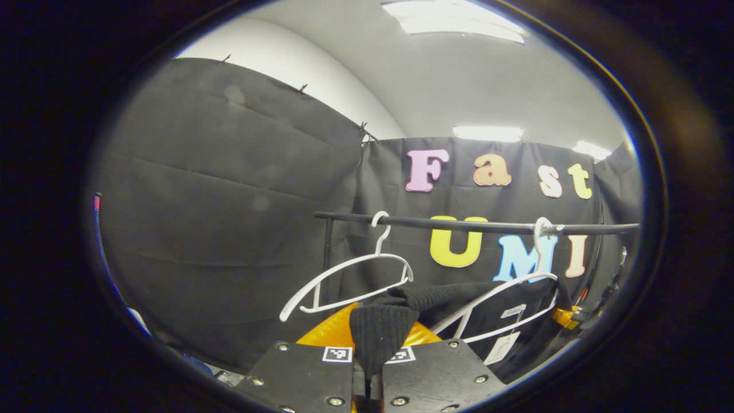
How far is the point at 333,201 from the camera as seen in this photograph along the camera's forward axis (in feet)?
3.513

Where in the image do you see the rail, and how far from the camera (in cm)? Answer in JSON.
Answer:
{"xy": [459, 223], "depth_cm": 27.5}

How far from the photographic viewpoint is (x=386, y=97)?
6.871 feet

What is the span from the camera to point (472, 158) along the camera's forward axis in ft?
3.304

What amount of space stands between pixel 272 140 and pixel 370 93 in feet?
6.025

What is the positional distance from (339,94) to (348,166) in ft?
3.404

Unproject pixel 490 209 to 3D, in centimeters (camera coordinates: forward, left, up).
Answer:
(88.9, -71.4, -0.4)

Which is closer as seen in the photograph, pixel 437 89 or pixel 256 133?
pixel 256 133

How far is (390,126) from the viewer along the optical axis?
232.1 cm

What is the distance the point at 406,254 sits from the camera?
100.2 centimetres

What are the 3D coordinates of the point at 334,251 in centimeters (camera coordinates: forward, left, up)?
(104.1, 19.5, -28.4)

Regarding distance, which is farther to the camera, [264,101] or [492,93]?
[492,93]

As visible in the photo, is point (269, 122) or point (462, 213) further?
point (462, 213)

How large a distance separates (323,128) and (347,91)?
102.0cm

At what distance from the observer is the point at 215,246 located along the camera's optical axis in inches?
21.51

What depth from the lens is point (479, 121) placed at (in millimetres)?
2066

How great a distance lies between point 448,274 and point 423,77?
2.296 metres

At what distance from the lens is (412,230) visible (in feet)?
3.404
